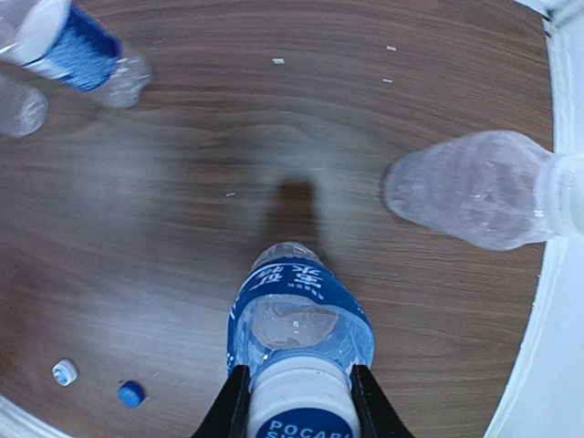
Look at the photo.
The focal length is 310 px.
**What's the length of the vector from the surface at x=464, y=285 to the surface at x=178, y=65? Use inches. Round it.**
Approximately 15 in.

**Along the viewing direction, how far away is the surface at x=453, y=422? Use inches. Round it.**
It's roughly 12 in from the lens.

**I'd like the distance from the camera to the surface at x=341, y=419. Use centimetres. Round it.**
Maybe 6 cm.

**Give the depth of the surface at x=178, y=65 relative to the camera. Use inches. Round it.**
That's 11 in.

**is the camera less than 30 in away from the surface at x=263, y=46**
yes

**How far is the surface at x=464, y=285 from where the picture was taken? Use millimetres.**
The surface at x=464, y=285 sits about 283 mm away.

